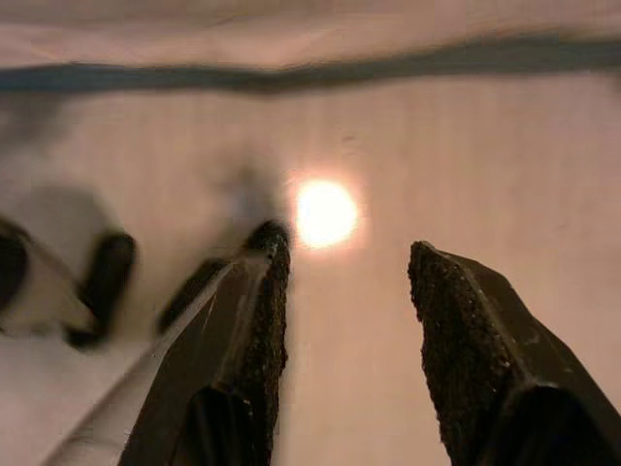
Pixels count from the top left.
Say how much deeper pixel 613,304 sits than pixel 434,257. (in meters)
0.742
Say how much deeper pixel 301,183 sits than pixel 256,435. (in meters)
0.598
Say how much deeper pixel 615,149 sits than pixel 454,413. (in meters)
0.781
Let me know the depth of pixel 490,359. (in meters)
0.065
